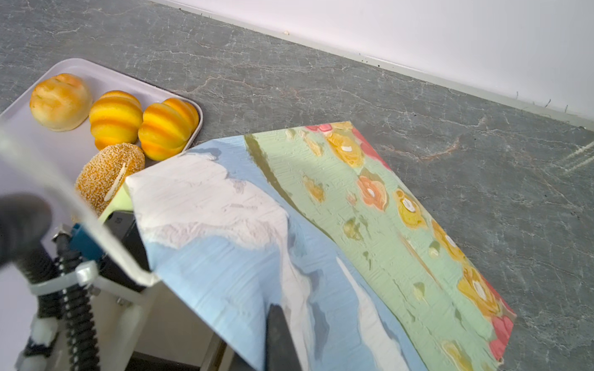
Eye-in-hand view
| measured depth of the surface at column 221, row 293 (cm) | 8.2 |
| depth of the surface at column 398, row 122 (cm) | 45.2 |
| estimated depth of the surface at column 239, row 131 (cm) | 40.8 |
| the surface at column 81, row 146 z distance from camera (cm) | 35.9 |
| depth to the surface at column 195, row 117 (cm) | 38.4 |
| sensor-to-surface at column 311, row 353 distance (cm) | 9.6 |
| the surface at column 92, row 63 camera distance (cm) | 41.0 |
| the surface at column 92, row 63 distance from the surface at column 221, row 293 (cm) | 50.2 |
